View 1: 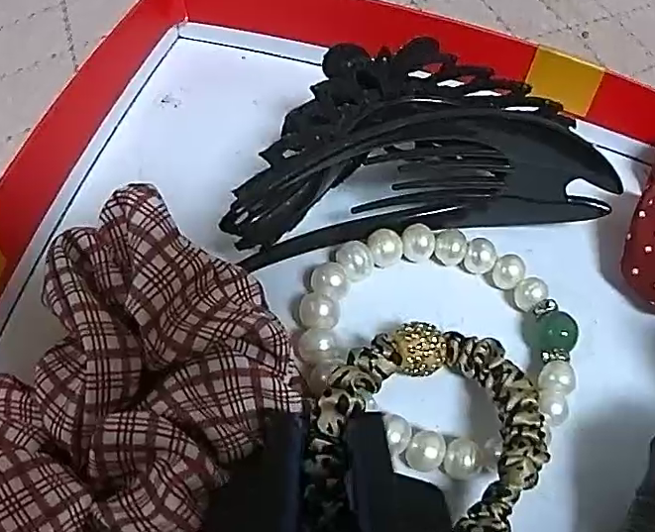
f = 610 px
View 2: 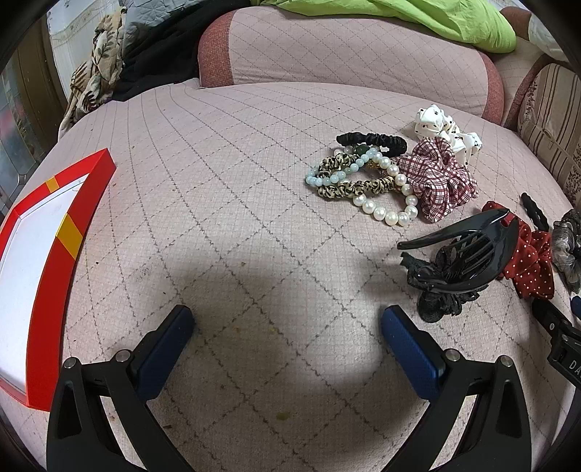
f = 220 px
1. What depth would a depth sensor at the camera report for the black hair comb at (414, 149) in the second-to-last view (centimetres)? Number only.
15.2
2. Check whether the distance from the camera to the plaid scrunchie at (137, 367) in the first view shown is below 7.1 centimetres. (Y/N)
N
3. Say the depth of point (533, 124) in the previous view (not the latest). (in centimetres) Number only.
15.3
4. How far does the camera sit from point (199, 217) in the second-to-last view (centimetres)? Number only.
16.7
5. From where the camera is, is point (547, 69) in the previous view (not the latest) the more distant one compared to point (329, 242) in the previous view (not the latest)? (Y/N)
Y
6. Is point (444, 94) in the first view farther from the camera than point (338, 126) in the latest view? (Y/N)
N
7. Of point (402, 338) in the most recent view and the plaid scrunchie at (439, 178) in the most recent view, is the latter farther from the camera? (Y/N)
Y
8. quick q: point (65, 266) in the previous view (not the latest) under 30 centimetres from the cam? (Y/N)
Y
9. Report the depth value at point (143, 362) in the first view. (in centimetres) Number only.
11.4
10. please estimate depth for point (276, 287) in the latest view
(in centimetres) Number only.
11.8
